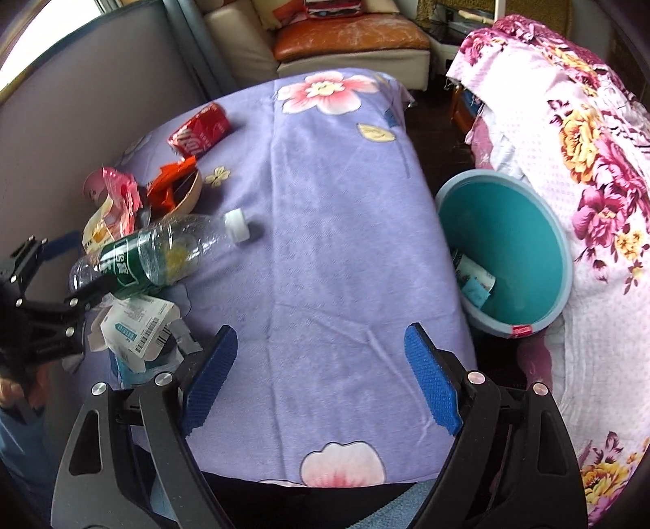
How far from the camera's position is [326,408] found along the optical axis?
17.5 cm

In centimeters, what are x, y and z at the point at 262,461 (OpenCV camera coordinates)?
(-5.1, 17.2, 16.1)

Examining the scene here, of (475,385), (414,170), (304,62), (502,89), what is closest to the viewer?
(475,385)

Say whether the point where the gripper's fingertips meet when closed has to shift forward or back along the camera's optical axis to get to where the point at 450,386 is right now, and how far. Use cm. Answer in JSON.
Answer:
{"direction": "back", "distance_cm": 6.2}

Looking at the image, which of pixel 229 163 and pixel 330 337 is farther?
pixel 229 163

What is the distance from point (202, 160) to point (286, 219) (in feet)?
0.63

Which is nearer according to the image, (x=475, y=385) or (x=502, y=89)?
(x=475, y=385)

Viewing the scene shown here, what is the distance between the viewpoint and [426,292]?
197mm

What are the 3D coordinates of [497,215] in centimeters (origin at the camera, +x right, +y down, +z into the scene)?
(29.8, -7.9, 34.0)

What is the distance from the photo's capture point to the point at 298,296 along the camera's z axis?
216mm

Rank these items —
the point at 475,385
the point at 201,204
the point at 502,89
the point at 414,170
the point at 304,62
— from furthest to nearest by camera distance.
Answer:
the point at 304,62 > the point at 502,89 > the point at 201,204 > the point at 414,170 > the point at 475,385

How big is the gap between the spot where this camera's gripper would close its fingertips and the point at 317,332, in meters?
0.07

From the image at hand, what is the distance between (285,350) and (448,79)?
78.5 centimetres

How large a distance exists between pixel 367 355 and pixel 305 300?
70 mm

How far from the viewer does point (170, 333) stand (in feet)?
0.59

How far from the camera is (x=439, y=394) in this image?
7.2cm

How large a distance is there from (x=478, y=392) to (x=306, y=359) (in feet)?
0.50

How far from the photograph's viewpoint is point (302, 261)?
0.750 ft

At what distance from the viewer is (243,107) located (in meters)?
0.36

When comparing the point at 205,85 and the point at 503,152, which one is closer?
the point at 503,152

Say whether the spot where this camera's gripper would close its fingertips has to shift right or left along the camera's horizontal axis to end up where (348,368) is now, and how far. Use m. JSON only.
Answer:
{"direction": "right", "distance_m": 0.020}

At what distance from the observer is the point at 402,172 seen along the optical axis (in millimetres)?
247

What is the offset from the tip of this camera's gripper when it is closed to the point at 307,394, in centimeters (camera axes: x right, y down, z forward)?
(-1.2, 7.0, 5.3)

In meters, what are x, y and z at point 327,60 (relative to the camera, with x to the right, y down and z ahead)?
(0.023, -0.791, 0.744)

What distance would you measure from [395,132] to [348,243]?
16.8 cm

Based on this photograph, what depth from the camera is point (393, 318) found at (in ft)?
0.64

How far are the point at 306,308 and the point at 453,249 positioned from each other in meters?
0.37
